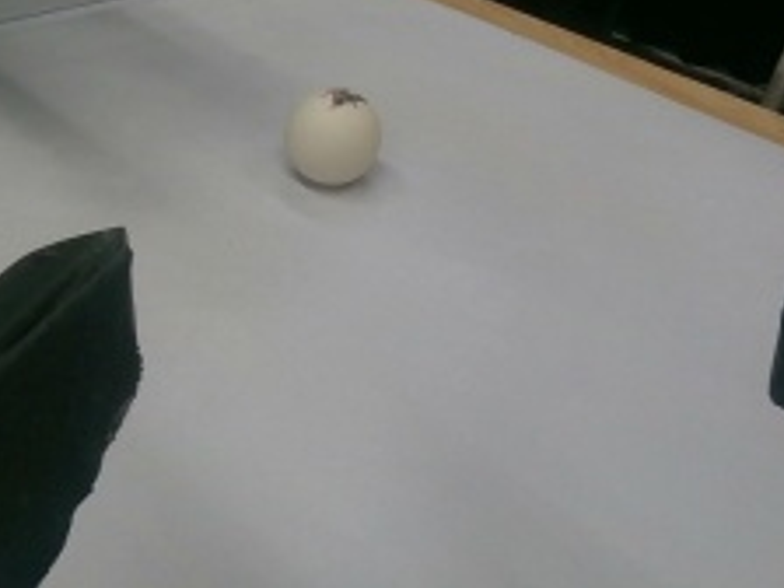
Width across the white ball at pixel 334,134, please. Measure in millimetres. Just the number. Answer: 36
